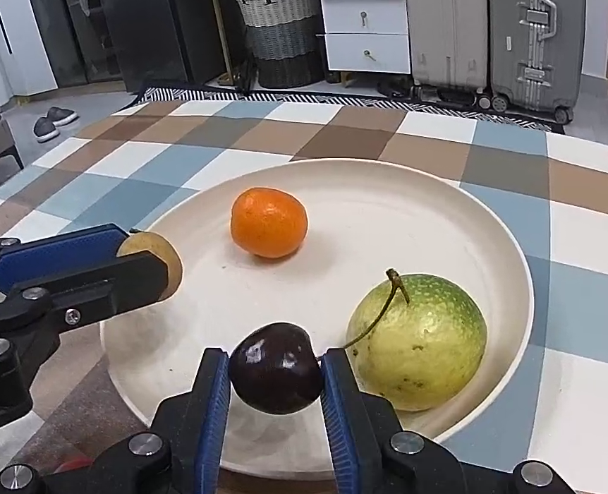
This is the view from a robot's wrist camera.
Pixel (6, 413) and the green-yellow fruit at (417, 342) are 117 mm apart.
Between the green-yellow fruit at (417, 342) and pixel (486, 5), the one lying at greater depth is pixel (486, 5).
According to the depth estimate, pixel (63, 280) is 120 mm from the camera.
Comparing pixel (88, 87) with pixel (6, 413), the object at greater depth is pixel (88, 87).
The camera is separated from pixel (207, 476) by 70 mm.
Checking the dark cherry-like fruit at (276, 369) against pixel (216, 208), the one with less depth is the dark cherry-like fruit at (276, 369).
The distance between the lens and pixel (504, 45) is 1251 mm.
